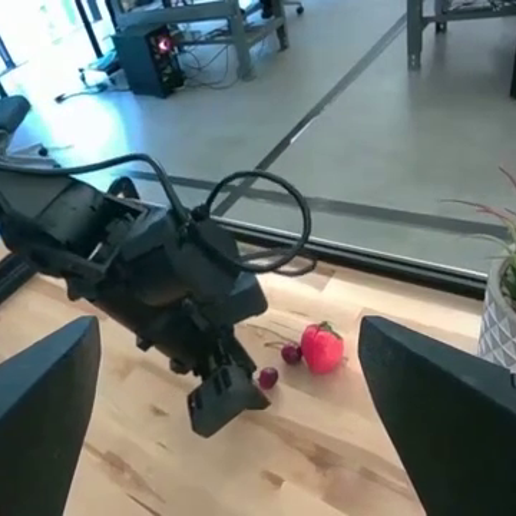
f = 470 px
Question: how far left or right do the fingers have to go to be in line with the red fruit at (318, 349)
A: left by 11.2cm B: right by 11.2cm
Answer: B: right by 11.2cm

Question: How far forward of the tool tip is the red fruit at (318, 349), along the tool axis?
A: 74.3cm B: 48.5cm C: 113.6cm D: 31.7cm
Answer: D: 31.7cm

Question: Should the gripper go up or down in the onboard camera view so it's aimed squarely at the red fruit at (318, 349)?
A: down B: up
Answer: A: down

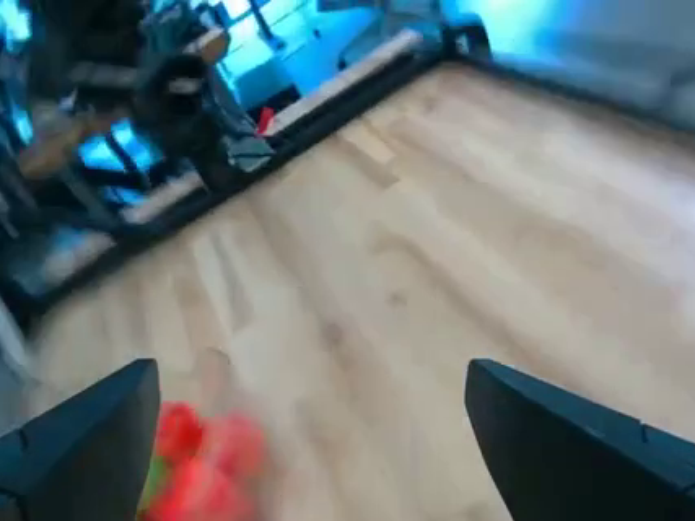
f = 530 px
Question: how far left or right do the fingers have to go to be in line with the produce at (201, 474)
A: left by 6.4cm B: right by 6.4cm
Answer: A: left by 6.4cm

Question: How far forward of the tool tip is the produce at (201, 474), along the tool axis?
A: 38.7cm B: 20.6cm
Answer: B: 20.6cm

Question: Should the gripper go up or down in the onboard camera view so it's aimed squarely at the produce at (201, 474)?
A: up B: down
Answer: B: down

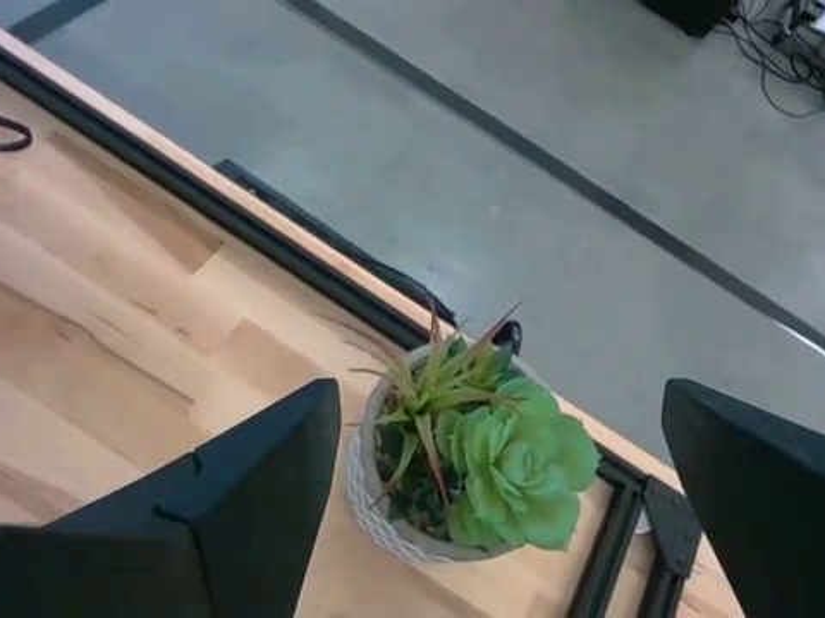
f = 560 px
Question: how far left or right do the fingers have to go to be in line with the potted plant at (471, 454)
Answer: Left by 0.7cm

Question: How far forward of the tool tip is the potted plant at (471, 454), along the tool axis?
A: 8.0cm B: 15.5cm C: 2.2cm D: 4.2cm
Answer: B: 15.5cm

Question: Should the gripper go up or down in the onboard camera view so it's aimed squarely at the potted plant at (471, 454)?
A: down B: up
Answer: A: down

